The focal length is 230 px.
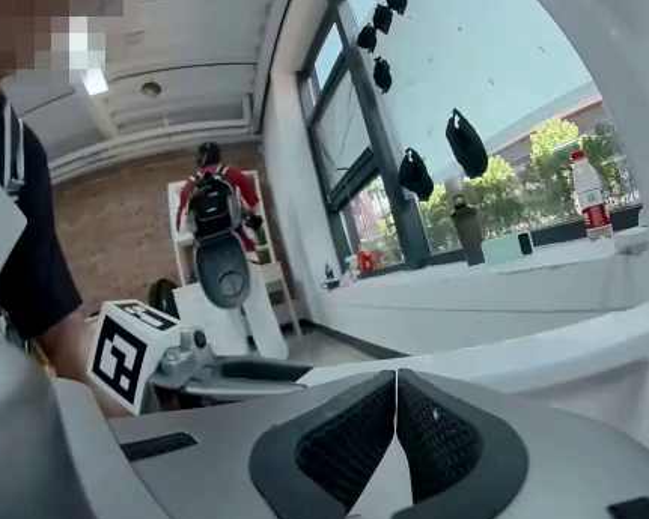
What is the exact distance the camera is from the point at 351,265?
1593 mm

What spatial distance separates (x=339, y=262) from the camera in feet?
6.371

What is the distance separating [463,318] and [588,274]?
0.330 m

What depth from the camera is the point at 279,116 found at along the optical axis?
198.8 centimetres

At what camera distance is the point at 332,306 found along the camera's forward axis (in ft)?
5.126

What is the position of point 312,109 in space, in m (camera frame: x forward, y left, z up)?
(2.013, 0.184, 1.423)

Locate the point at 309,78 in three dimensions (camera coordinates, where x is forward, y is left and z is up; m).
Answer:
(2.039, 0.260, 1.815)

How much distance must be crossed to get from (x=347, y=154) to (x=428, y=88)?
0.767 m

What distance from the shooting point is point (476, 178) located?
0.700m

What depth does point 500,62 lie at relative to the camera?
468 millimetres

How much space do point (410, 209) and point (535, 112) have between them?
0.689 m

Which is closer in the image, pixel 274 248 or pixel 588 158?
pixel 588 158

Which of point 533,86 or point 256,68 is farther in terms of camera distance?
point 256,68

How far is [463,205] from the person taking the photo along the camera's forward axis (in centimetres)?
61.5

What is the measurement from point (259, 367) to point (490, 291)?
46.5 cm

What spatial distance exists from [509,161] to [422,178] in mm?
408

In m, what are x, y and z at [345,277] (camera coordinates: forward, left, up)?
(1.788, -0.160, -0.141)

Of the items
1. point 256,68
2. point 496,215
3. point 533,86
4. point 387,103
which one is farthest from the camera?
point 256,68

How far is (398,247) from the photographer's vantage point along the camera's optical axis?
4.215 feet

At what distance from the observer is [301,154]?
199.4 cm

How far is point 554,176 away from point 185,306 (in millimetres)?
2876

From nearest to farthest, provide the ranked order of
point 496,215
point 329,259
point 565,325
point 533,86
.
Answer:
point 565,325 → point 533,86 → point 496,215 → point 329,259
